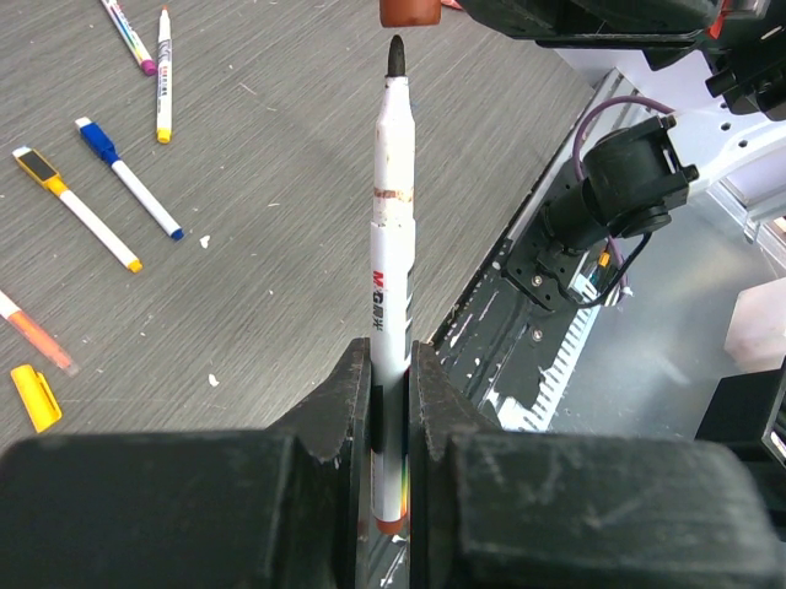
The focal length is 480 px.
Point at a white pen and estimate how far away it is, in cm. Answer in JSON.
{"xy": [394, 147], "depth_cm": 9.4}
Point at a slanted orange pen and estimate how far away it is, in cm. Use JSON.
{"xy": [12, 313], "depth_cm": 29.8}
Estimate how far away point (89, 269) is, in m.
0.33
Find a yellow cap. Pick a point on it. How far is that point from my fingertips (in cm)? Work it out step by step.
Where the fingertips would meet: at (386, 351), depth ≈ 14.9 cm
Yellow cap: at (33, 389), depth ≈ 28.8 cm
Forward = object depth - fingertip depth = 28.8 - 14.9 = 13.9 cm
Right of the fingertips ≈ -21.6 cm
Down from the fingertips ≈ 3.9 cm
Distance = sqrt(forward^2 + right^2 + down^2) = sqrt(13.9^2 + (-21.6)^2 + 3.9^2) = 26.0 cm
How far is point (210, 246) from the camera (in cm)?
36.8
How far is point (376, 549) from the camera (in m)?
0.35
